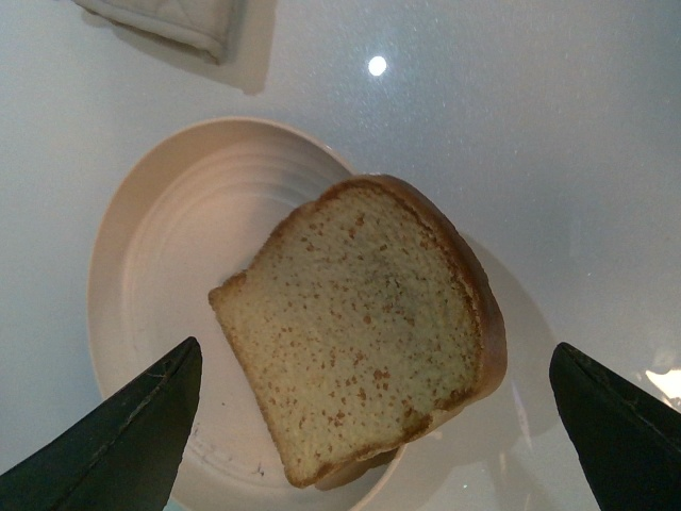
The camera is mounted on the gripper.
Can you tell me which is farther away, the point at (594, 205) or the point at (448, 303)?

The point at (594, 205)

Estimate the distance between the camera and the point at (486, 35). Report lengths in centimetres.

About 19.8 cm

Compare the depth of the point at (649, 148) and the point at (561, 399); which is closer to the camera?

The point at (561, 399)

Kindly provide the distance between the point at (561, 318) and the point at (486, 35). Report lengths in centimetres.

About 13.6 cm

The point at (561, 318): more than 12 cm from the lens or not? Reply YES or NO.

YES

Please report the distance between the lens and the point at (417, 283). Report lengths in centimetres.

About 15.4 cm

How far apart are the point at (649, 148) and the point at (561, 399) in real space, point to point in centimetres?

About 13.3 cm

